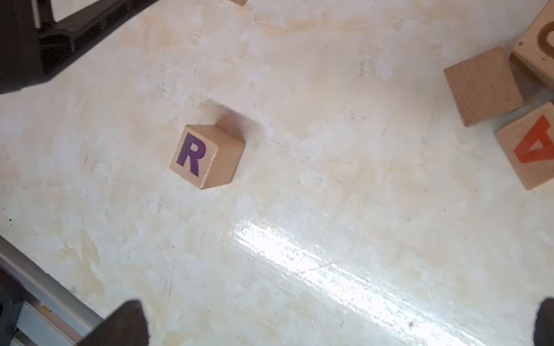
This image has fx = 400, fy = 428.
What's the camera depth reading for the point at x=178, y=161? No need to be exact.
27 centimetres
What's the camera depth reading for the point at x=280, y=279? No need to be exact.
27 centimetres
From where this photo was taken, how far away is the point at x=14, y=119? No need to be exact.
39 centimetres
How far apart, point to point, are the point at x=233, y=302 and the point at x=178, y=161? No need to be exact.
9 centimetres
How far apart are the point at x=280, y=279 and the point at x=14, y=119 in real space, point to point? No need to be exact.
28 centimetres
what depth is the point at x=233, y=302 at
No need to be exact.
29 centimetres
